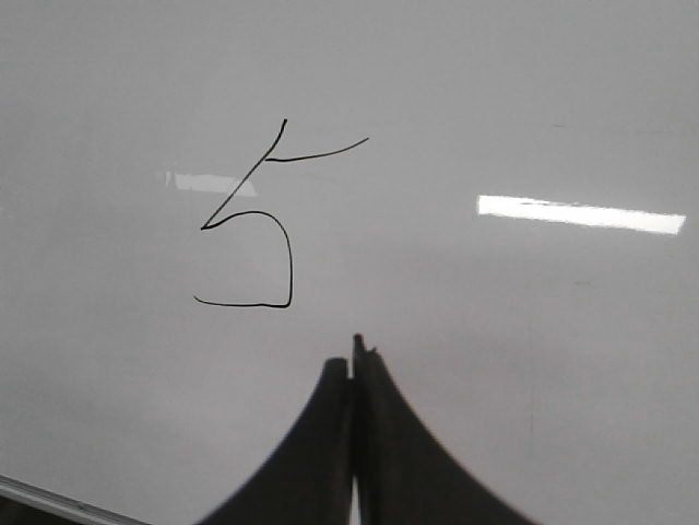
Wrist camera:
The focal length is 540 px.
Input: How far is the spot at pixel x=272, y=438 from where the picture was taken in meters?
Output: The image puts the spot at pixel x=272, y=438 at a depth of 0.413 m.
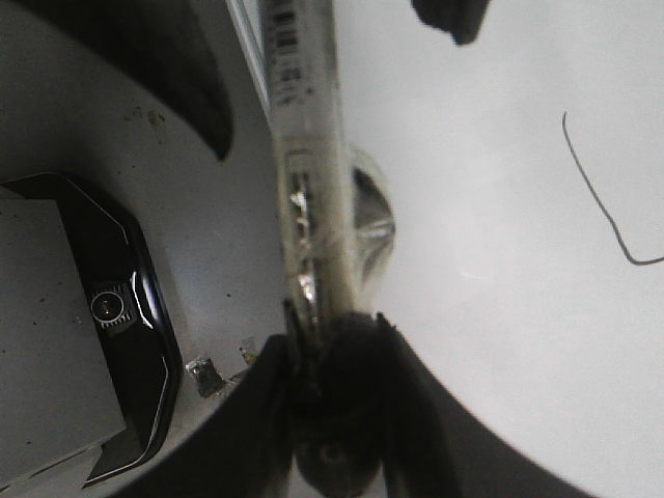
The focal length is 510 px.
Input: How far is the spot at pixel x=58, y=397 from where the picture was taken in meters?
Output: The image puts the spot at pixel x=58, y=397 at a depth of 0.649 m.
